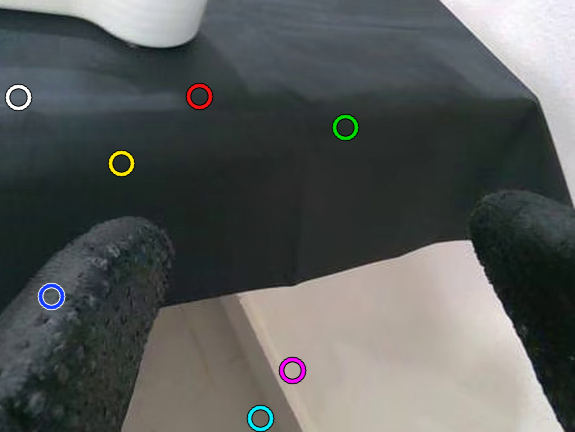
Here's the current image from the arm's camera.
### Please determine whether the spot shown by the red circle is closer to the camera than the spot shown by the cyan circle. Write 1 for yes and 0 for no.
1

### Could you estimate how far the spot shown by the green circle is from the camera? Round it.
31 centimetres

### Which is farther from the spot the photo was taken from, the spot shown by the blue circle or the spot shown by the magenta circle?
the spot shown by the magenta circle

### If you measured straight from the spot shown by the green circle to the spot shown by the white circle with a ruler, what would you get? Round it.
17 centimetres

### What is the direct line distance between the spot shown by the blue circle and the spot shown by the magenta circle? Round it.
83 centimetres

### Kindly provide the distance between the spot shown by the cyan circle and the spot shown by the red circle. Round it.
74 centimetres

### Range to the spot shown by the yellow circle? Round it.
25 centimetres

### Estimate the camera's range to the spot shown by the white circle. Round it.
22 centimetres

